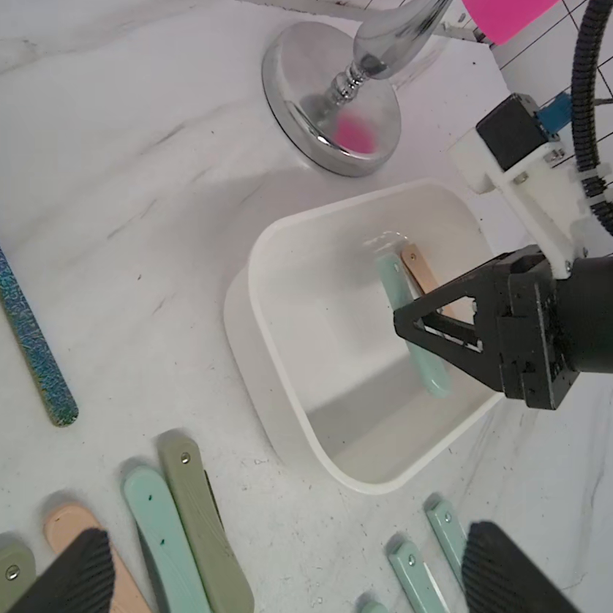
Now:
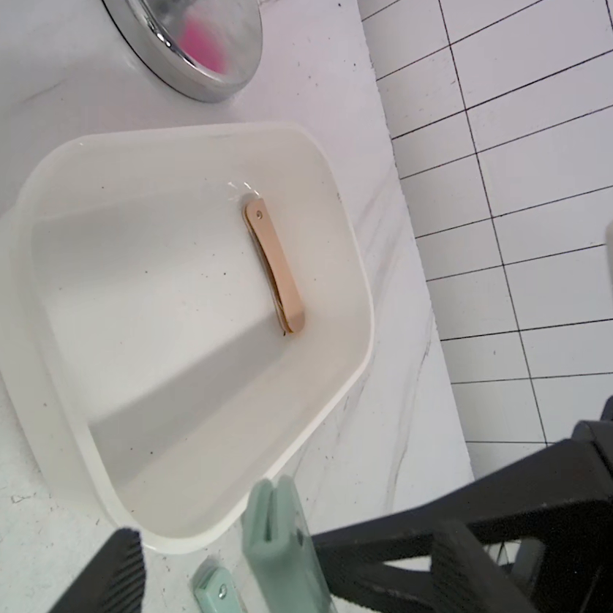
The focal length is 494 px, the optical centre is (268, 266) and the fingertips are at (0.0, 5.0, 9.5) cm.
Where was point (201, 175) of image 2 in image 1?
[362, 232]
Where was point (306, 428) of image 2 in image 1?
[469, 417]
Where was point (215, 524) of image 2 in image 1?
[396, 477]
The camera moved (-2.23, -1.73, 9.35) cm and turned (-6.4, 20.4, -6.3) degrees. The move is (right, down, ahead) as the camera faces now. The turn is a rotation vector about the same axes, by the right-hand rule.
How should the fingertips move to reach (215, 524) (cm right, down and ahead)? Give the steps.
In image 1: (396, 477)
Lens distortion: small
Without the rotation = (396, 477) rotated by (6.4, -20.4, 6.3) degrees = (196, 413)
Shift in y = 413 - 524 = -111 px
Pixels from centre = 413 - 266 = 147 px
Depth = (focal length × move down - pixels from centre × move ahead) / shift = (494 × (-1.73) - 147 × 9.35) / (-111) = (-854.62 - 1374.45) / (-111) = -2229.07 / (-111) = 20.1 cm
Right of the camera ≈ -2.2 cm
Down from the camera ≈ 9.8 cm
Offset = (right, down, depth) - fingertips = (-2.2, 9.8, 20.1) - (0.0, 5.0, 9.5) = (-2.2, 4.8, 10.6) cm
Between the fingers? no
